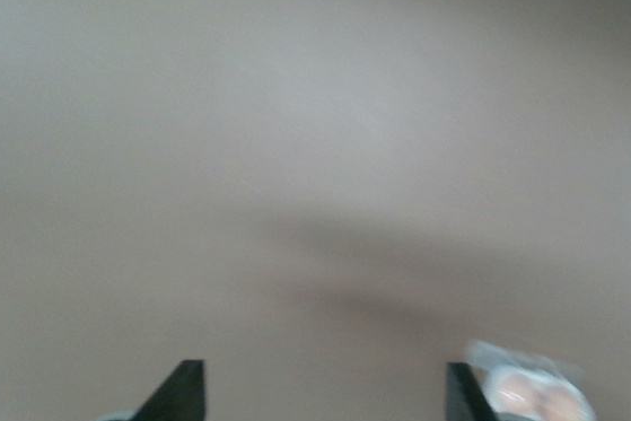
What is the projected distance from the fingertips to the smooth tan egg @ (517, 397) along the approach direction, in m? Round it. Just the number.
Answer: 0.28
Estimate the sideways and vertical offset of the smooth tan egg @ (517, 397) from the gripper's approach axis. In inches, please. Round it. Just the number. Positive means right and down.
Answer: [+7, +6]
